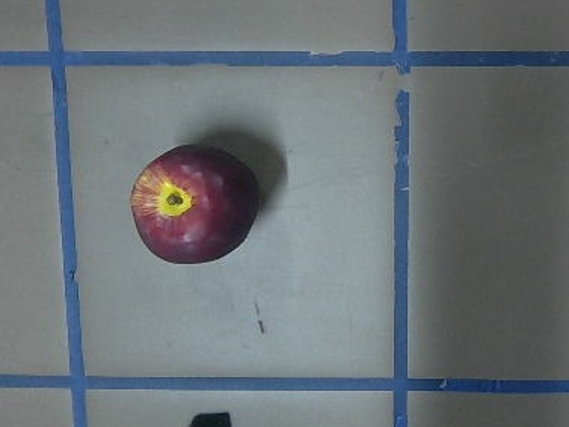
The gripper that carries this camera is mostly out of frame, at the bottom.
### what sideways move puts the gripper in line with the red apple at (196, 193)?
5.1in to the left.

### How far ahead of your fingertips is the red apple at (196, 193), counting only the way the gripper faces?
10.5in.

